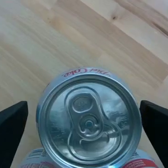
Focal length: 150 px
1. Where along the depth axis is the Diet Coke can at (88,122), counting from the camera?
9.2 centimeters.
